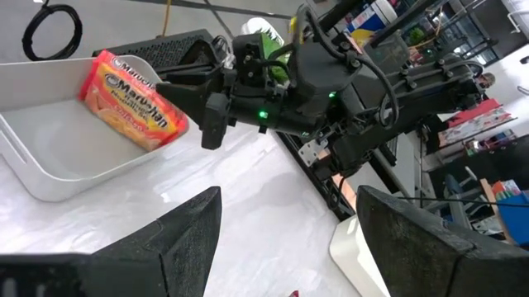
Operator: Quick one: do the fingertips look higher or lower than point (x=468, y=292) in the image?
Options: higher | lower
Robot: higher
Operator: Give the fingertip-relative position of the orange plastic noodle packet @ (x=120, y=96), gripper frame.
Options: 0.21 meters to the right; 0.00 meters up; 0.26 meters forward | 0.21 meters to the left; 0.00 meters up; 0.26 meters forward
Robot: 0.21 meters to the left; 0.00 meters up; 0.26 meters forward
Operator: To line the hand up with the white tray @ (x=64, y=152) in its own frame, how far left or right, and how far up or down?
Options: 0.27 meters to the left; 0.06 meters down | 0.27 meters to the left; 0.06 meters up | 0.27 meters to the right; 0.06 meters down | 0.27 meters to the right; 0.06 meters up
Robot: 0.27 meters to the left; 0.06 meters down
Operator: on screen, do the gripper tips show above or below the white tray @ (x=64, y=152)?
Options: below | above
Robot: below
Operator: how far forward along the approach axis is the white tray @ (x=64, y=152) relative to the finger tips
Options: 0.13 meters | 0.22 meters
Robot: 0.22 meters
